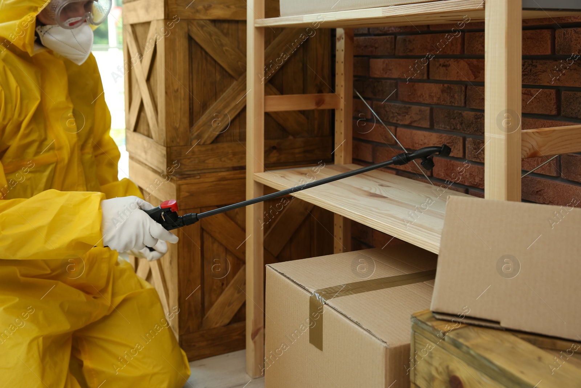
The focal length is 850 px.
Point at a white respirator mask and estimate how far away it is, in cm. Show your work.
Position in the image: (68, 40)
Edge pixels: (36, 31), (92, 47)
Size in the image = √((92 − 36)² + (47 − 31)²) = 58 px
True size ≈ 12.1 cm
Distance = focal length × true size / size in the image = 850 × 12.1 / 58 = 177.3 cm
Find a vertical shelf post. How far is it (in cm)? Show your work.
Position in the image: (343, 124)
Edge pixels: (341, 252), (345, 28)
Size in the image = √((345 − 341)² + (252 − 28)²) = 224 px
True size ≈ 56.3 cm
Distance = focal length × true size / size in the image = 850 × 56.3 / 224 = 213.6 cm
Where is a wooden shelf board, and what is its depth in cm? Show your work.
Position in the image: (372, 200)
Edge pixels: (255, 172), (442, 218)
Size in the image = √((442 − 255)² + (218 − 172)²) = 193 px
True size ≈ 39.1 cm
Distance = focal length × true size / size in the image = 850 × 39.1 / 193 = 172.2 cm
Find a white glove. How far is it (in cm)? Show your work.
Position in the image: (130, 225)
Edge pixels: (103, 213), (177, 242)
Size in the image = √((177 − 103)² + (242 − 213)²) = 79 px
True size ≈ 15.7 cm
Distance = focal length × true size / size in the image = 850 × 15.7 / 79 = 168.9 cm
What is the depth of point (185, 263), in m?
2.187
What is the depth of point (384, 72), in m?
2.119
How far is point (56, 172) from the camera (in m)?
1.843
